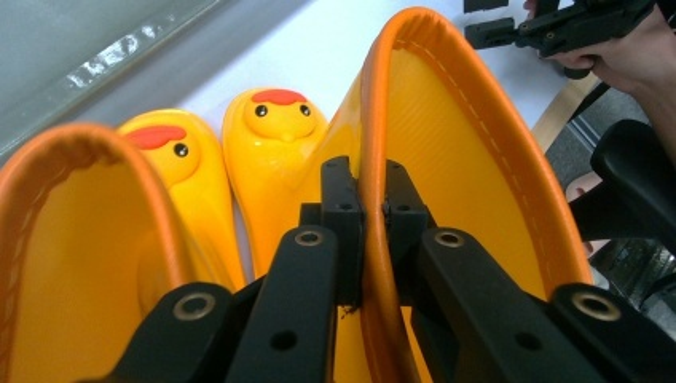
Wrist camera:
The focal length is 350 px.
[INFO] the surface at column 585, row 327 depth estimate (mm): 57
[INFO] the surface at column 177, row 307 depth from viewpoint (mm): 61
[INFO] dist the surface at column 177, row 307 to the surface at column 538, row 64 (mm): 420
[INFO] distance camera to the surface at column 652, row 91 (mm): 321
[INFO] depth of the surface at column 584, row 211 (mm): 475
